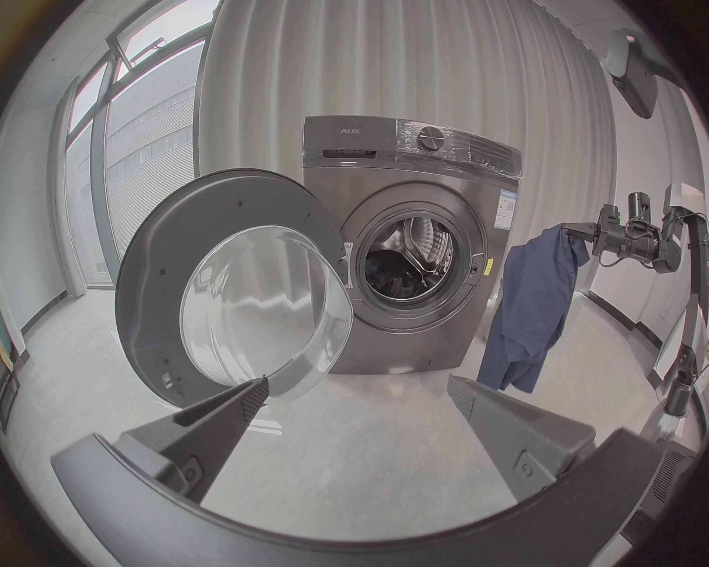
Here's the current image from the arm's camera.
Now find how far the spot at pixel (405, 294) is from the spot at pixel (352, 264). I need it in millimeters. 266 mm
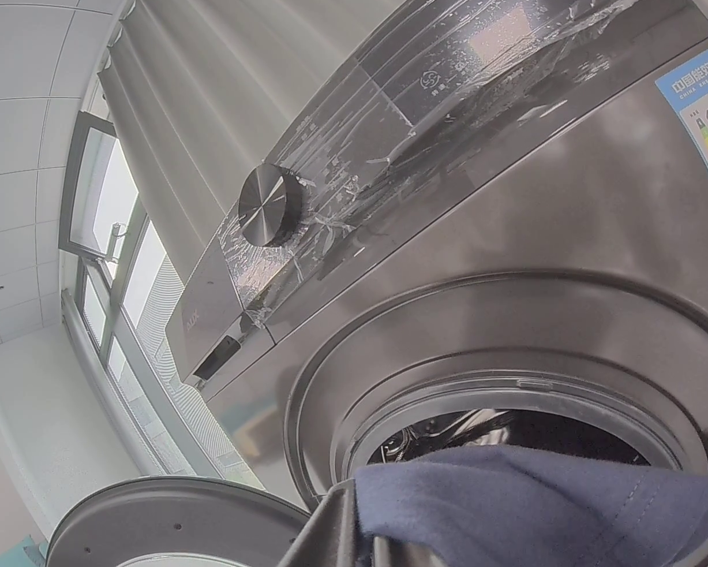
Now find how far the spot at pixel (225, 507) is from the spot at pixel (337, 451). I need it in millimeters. 145 mm
